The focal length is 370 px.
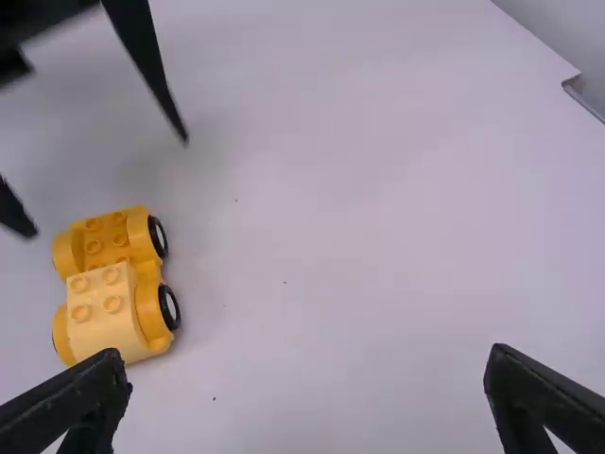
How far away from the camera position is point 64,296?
0.232m

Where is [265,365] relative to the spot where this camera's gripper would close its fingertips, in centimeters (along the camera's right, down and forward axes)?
(-2.3, 4.2, 11.7)

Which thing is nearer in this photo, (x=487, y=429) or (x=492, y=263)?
(x=487, y=429)

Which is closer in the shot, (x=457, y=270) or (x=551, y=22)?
(x=457, y=270)

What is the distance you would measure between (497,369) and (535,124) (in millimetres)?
276

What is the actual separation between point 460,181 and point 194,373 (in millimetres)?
221

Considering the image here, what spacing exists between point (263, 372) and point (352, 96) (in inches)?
8.91

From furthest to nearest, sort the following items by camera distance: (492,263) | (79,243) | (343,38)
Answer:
(343,38) → (492,263) → (79,243)

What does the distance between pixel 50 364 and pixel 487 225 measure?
0.288 m

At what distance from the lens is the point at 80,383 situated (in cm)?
7.7

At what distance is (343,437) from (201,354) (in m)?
0.091

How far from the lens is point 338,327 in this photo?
22.2cm

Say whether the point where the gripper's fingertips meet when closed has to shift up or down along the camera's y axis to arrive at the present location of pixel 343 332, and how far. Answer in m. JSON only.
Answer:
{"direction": "down", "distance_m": 0.025}

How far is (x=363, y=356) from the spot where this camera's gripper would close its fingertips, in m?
0.129

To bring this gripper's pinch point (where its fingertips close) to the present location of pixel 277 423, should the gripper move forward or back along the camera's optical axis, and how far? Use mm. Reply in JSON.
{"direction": "forward", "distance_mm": 103}

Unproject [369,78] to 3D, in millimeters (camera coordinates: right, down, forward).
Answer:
(57, -133, 320)

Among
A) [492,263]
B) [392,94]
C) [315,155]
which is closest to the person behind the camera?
[492,263]

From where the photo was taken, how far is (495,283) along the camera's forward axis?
9.20 inches

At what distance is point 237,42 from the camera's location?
1.125 feet

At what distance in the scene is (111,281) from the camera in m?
0.193

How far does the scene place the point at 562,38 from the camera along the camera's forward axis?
346 millimetres

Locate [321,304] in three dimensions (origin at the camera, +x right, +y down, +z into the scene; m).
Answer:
(0.011, 0.045, 0.228)

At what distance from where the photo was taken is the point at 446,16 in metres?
0.360

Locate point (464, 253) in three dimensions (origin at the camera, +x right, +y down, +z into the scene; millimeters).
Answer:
(106, 14, 243)

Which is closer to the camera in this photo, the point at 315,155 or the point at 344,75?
the point at 315,155

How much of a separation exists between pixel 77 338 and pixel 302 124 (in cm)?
21.1

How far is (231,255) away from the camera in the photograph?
0.799ft
